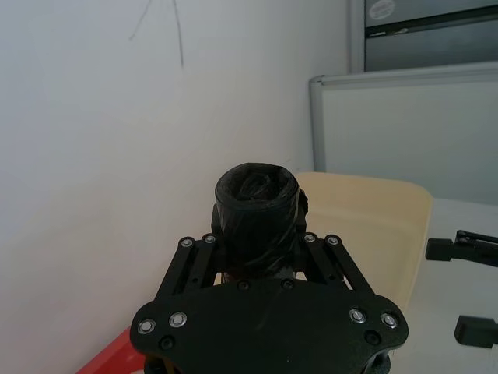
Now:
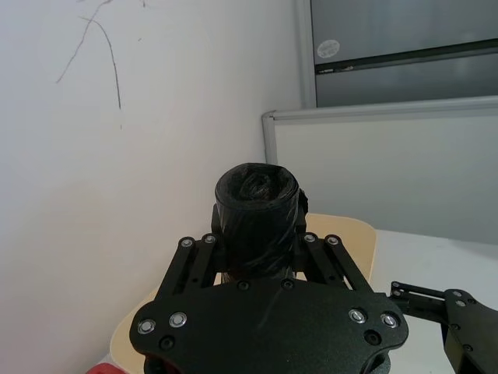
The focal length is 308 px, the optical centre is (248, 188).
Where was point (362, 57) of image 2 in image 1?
[419, 16]
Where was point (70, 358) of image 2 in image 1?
[139, 298]
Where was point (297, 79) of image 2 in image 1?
[345, 43]
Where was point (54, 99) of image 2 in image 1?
[128, 57]
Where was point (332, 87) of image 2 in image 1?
[383, 51]
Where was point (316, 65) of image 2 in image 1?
[367, 27]
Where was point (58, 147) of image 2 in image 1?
[131, 104]
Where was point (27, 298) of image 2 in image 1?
[106, 242]
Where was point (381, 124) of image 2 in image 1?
[438, 87]
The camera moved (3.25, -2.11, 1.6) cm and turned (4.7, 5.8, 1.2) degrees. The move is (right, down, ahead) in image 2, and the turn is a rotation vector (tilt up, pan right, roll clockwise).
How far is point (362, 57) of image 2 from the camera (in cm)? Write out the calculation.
In image 1: (419, 16)
Lens distortion: small
Without the rotation = (419, 16) rotated by (-4.7, -5.8, -1.2) degrees = (371, 52)
Parallax in x = 371 - 362 = 9 px, too small to triangulate
Depth: about 79.0 cm
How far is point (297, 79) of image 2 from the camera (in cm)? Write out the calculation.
In image 1: (345, 43)
Lens distortion: small
Without the rotation = (345, 43) rotated by (-4.7, -5.8, -1.2) degrees = (306, 74)
Parallax in x = 306 - 297 = 9 px, too small to triangulate
Depth: about 86.4 cm
